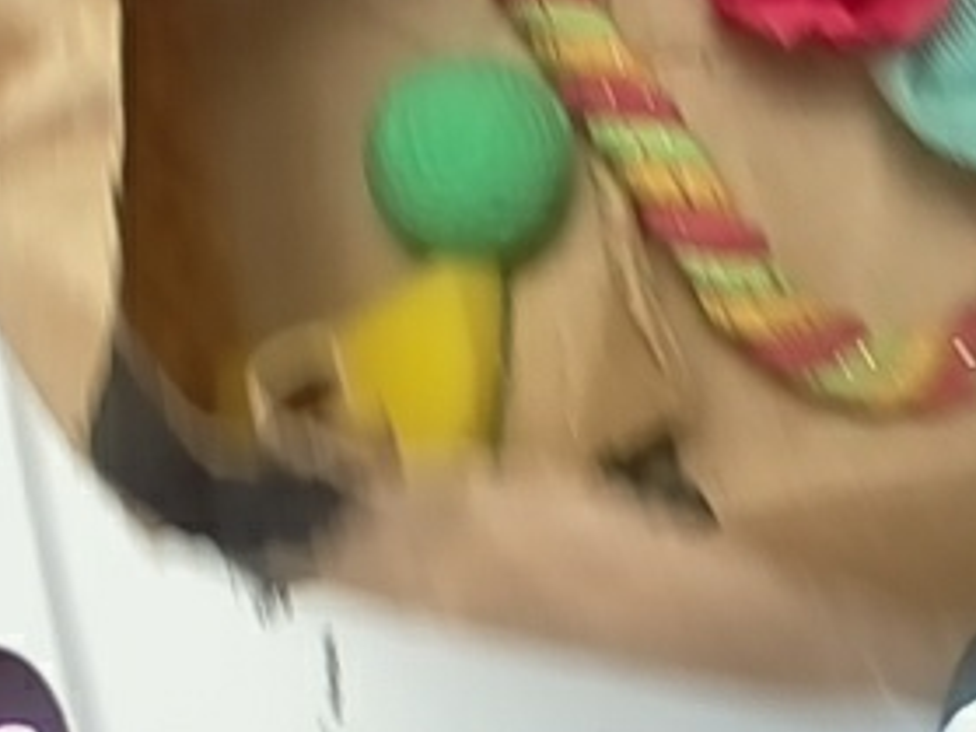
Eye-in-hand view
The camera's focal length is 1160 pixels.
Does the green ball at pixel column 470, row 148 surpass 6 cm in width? No.
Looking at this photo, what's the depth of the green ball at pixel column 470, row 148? I'd estimate 9.4 in.
